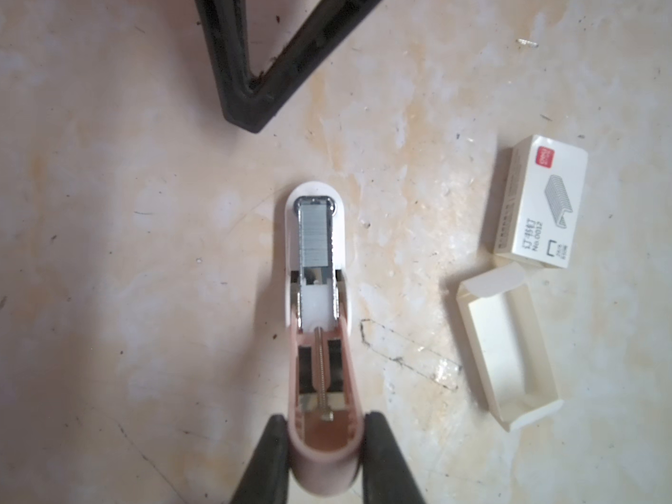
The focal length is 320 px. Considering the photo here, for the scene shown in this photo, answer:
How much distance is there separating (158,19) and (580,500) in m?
0.306

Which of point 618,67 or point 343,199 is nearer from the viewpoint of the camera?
point 343,199

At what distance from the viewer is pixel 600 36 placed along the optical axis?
179 mm

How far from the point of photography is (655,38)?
0.183 meters

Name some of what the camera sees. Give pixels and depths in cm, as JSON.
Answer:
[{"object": "empty white tray", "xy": [503, 344], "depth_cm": 16.6}, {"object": "pale pink stapler", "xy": [322, 466], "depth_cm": 8.2}, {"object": "staples", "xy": [314, 236], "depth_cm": 13.8}]

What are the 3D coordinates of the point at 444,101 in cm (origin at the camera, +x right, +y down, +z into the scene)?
(5.5, -7.2, 16.7)

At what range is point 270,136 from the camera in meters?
0.155

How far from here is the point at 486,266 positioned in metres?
0.167

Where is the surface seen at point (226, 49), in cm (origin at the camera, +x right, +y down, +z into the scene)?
(-3.6, -6.3, 10.5)

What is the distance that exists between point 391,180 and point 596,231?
114 mm

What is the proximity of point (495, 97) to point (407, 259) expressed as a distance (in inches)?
3.62

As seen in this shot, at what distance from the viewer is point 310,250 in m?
0.136

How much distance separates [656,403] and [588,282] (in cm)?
7.1

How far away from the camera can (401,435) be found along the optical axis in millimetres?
159

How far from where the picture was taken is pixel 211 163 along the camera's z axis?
15.1cm

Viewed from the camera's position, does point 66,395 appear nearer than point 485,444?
Yes

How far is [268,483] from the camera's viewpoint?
68 mm
